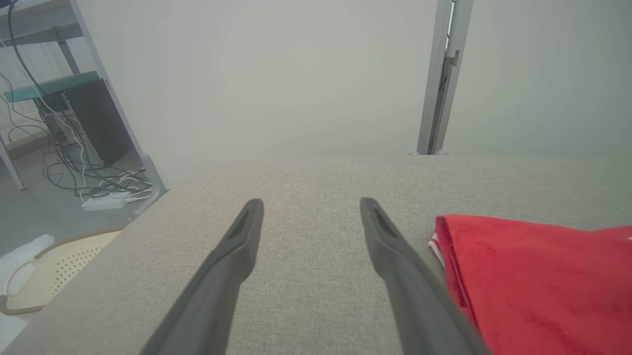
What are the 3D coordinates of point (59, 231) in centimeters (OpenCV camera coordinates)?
(-115.9, 19.3, 103.5)

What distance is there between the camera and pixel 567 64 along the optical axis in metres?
0.533

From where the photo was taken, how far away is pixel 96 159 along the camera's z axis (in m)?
1.439

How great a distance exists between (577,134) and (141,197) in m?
1.673

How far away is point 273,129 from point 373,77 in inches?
13.12

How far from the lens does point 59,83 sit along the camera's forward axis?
1.244 metres

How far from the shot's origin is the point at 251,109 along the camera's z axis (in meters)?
0.739

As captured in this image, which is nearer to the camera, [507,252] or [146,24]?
[507,252]

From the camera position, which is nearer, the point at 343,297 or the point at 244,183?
the point at 343,297

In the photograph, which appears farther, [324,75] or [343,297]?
[324,75]

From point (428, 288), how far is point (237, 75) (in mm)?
763

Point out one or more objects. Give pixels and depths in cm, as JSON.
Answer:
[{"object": "garment", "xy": [533, 281], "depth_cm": 16.6}]

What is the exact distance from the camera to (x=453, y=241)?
0.660ft

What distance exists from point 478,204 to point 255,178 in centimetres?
32.2

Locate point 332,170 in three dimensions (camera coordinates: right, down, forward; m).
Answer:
(0.028, -0.031, 0.400)

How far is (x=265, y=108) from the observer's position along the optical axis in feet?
2.391

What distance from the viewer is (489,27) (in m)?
0.531

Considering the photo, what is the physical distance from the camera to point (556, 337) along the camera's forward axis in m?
0.143
